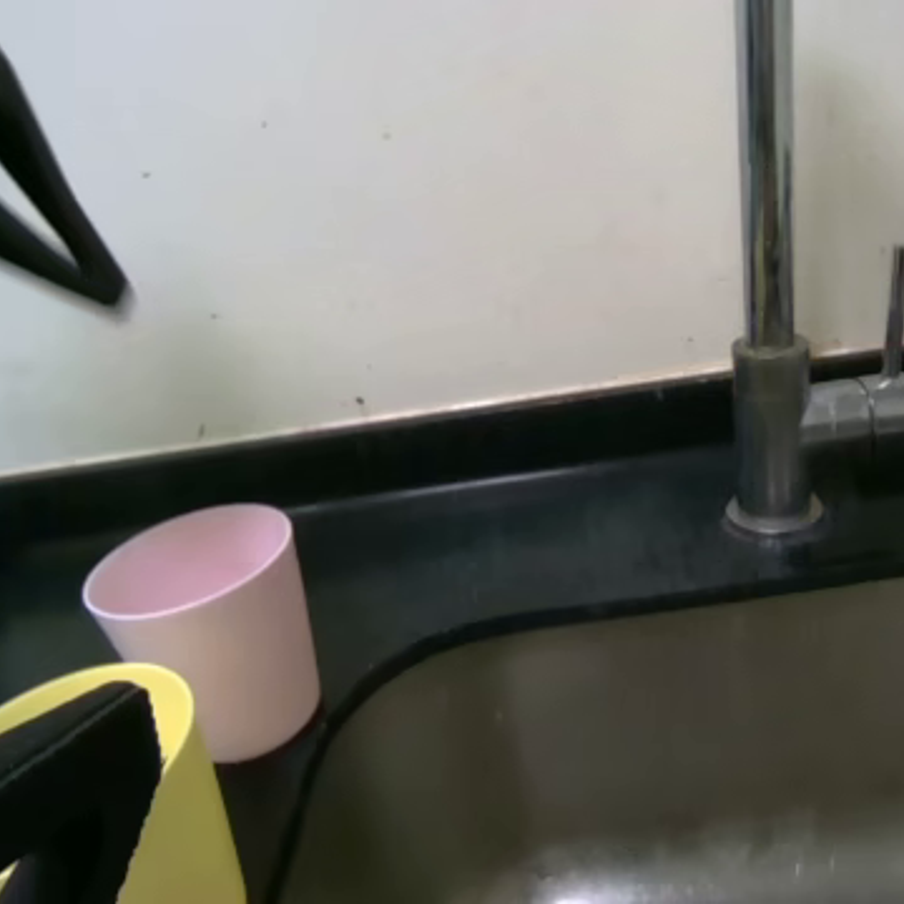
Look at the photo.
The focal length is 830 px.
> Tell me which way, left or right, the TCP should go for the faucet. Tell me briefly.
Right!
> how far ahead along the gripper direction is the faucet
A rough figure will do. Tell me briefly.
About 30 cm, forward only.
